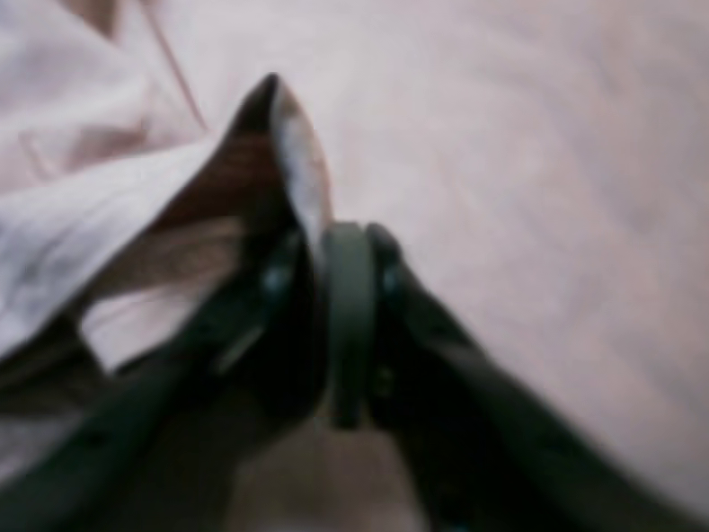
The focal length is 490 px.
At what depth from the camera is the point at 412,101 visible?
193 mm

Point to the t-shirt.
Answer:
(278, 164)

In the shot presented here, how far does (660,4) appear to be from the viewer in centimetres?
22.8

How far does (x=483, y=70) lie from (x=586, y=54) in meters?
0.046

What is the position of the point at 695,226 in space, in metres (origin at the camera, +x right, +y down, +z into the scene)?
(0.121, -0.014, 0.181)

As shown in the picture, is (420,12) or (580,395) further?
(420,12)

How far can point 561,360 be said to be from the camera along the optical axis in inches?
6.23

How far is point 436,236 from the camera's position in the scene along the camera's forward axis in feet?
0.559

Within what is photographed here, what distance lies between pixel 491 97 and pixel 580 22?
6.1cm

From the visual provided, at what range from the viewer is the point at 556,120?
195 mm

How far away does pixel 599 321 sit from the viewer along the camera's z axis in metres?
0.165

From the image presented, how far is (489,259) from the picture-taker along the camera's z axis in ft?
0.556

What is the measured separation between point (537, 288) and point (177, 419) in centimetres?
13.4

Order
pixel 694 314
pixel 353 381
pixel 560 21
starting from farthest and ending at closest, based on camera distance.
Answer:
1. pixel 560 21
2. pixel 694 314
3. pixel 353 381

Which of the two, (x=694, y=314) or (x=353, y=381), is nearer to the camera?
(x=353, y=381)

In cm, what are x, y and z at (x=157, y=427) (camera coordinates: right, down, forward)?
(-2.6, 2.1, 6.1)

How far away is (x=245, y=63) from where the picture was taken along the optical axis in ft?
0.641

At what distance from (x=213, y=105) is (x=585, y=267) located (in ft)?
0.482
